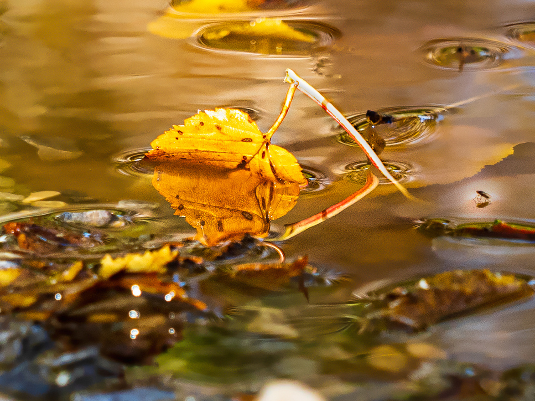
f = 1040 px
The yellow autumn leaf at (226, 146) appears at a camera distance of 12.1 in.
